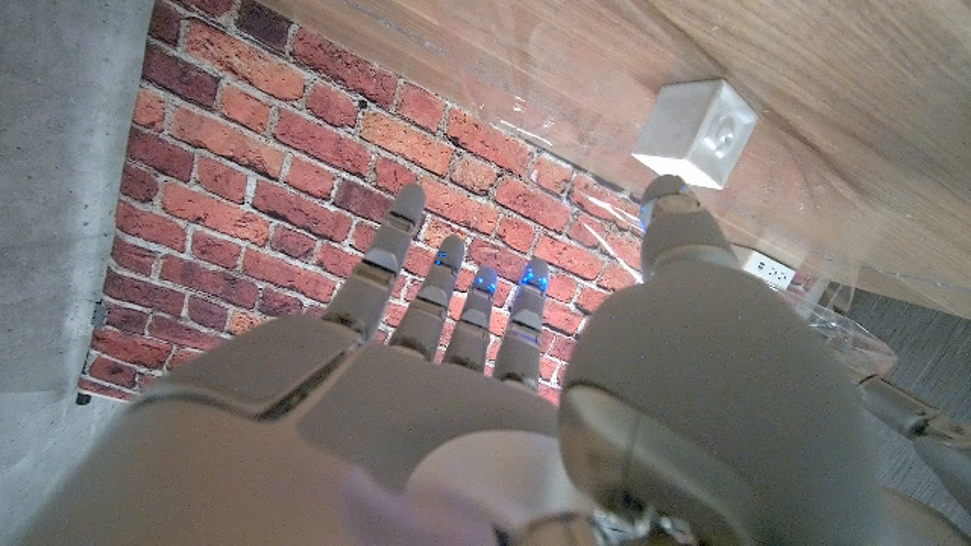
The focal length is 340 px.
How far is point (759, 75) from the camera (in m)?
0.209
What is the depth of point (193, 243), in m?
0.694
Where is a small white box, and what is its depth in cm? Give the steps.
Location: (700, 126)
Endpoints: (653, 110), (741, 150)
Span in the image = √((741 - 653)² + (150 - 110)²) = 97 px
True span ≈ 7.1 cm
Depth = focal length × true span / span in the image = 340 × 7.1 / 97 = 24.9 cm
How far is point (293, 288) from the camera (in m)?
0.746
